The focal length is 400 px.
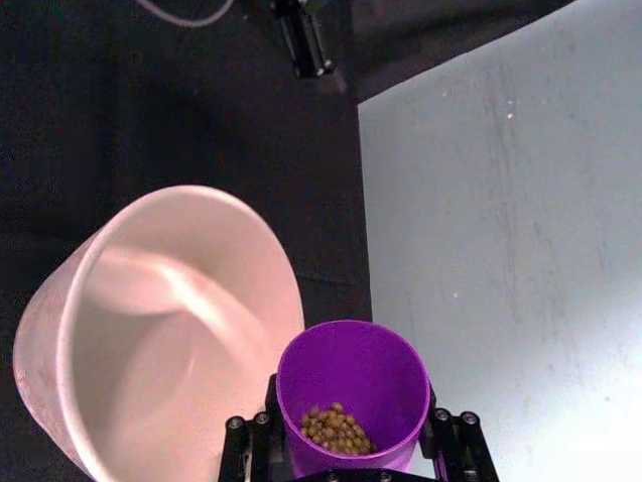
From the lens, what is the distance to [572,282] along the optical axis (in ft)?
2.096

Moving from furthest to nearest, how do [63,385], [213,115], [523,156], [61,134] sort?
[523,156], [213,115], [61,134], [63,385]

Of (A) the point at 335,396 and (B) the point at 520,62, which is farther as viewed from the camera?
(B) the point at 520,62

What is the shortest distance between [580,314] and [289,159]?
1.770ft

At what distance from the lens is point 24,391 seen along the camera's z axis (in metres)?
0.159

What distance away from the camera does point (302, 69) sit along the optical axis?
25.9cm

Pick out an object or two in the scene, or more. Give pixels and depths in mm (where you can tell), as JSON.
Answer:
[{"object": "bowl", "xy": [181, 196], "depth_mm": 167}, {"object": "mung beans", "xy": [337, 432]}, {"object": "cup", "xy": [349, 375], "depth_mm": 167}]

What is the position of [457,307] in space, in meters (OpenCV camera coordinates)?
(0.249, 0.121, 0.724)

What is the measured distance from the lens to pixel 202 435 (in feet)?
0.655

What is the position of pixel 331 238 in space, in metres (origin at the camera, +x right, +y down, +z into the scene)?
(0.011, -0.003, 0.433)

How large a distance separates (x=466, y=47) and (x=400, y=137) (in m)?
0.207

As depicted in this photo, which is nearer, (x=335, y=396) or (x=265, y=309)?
(x=335, y=396)

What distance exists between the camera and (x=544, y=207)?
0.679 metres

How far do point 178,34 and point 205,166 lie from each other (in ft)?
0.325

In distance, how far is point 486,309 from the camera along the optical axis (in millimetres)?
698

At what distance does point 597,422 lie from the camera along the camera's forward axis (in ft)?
1.946

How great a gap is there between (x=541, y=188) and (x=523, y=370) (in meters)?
0.313

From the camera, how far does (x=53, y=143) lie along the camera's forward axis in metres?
0.198
